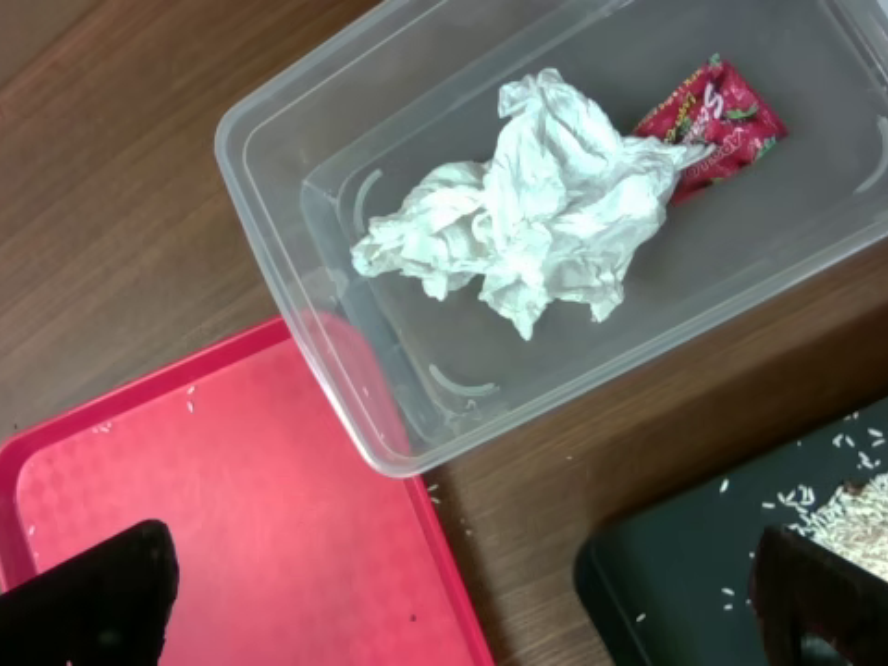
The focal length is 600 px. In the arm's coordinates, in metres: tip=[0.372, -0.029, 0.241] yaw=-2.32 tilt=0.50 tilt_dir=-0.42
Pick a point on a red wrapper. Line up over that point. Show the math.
Red wrapper: at (716, 113)
Where the gripper would land: (537, 420)
Offset right in the picture: about 0.091 m
Offset up in the picture: about 0.157 m
Picture right, in the arm's axes = (cos(yaw), sin(yaw)) = (cos(-2.32), sin(-2.32)) = (-0.681, -0.732)
Picture up, in the arm's axes = (-sin(yaw), cos(yaw)) = (0.732, -0.681)
Move = offset right * picture right + offset up * picture up = 0.091 * (-0.681, -0.732) + 0.157 * (0.732, -0.681) = (0.053, -0.174) m
New position = tip + move = (0.372, -0.029) + (0.053, -0.174) = (0.425, -0.203) m
Length of the move = sqrt(0.053^2 + (-0.174)^2) = 0.182 m
Lined up to begin with (within 0.02 m)? 0.182 >= 0.02, so no
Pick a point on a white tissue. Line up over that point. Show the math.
White tissue: at (535, 219)
Where the gripper would land: (537, 420)
Offset right in the picture: about -0.001 m
Offset up in the picture: about 0.101 m
Picture right, in the arm's axes = (cos(yaw), sin(yaw)) = (cos(-2.32), sin(-2.32)) = (-0.681, -0.732)
Picture up, in the arm's axes = (-sin(yaw), cos(yaw)) = (0.732, -0.681)
Move = offset right * picture right + offset up * picture up = -0.001 * (-0.681, -0.732) + 0.101 * (0.732, -0.681) = (0.075, -0.068) m
New position = tip + move = (0.372, -0.029) + (0.075, -0.068) = (0.447, -0.097) m
Length of the move = sqrt(0.075^2 + (-0.068)^2) = 0.101 m
Lined up to begin with (within 0.02 m)? 0.101 >= 0.02, so no
